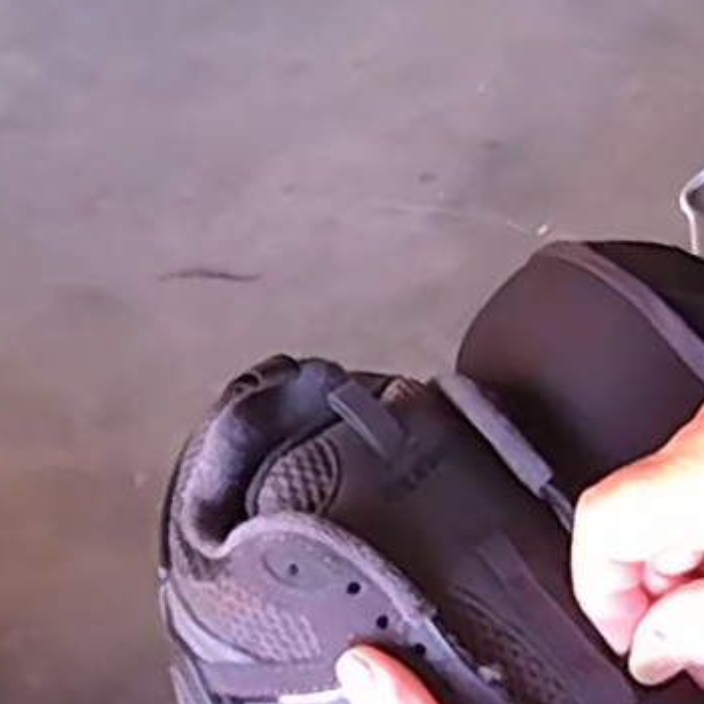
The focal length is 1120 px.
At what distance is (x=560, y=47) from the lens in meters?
0.970

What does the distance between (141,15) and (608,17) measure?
0.445m

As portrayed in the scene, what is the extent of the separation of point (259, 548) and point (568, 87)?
73.0cm

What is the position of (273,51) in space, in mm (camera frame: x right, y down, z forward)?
(-71, -275, 1002)

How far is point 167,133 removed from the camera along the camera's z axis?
980mm

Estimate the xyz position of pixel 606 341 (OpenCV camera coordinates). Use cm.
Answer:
(8.3, -0.4, 36.2)

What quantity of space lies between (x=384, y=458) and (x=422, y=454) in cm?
1.1

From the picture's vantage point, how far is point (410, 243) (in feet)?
2.913

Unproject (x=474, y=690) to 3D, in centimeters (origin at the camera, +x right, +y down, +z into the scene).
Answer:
(3.3, 8.5, 30.3)

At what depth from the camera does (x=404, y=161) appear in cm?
92.3

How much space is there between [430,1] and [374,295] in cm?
30.9

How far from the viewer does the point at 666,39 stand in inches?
38.57

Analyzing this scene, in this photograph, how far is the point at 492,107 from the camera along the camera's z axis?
3.063ft

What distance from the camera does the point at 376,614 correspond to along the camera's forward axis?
30.5cm

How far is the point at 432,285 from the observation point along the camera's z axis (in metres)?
0.882

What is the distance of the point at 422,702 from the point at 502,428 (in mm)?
85

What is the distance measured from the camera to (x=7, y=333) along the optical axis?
859 millimetres
